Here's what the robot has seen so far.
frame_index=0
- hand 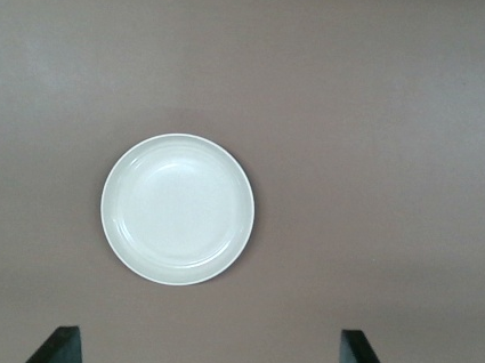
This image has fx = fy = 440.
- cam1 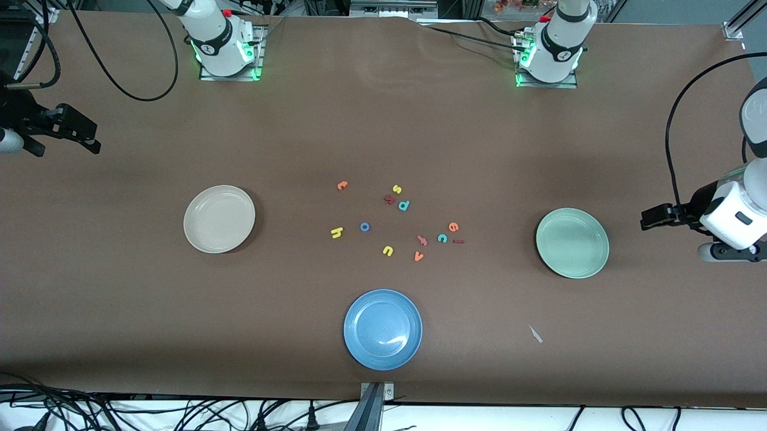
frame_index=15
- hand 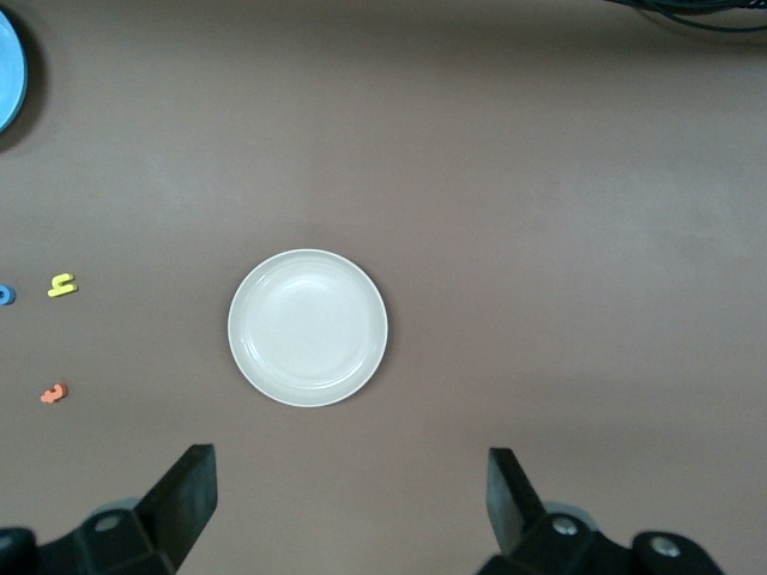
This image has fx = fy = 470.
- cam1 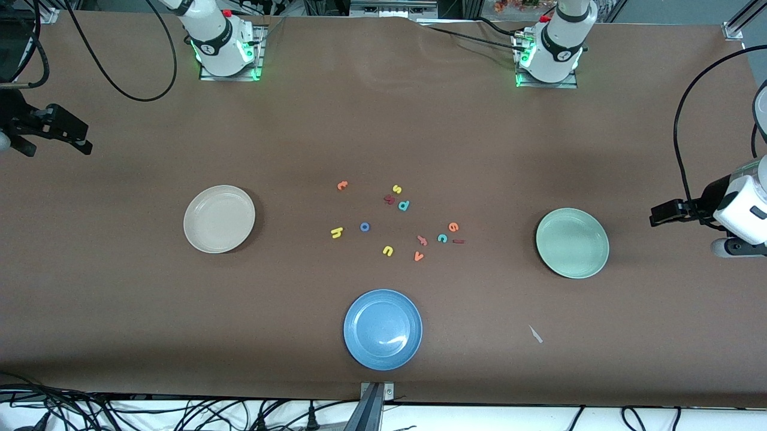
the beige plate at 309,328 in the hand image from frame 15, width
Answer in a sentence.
The width across the beige plate at 309,328 in the hand image from frame 15 works out to 20.2 cm.
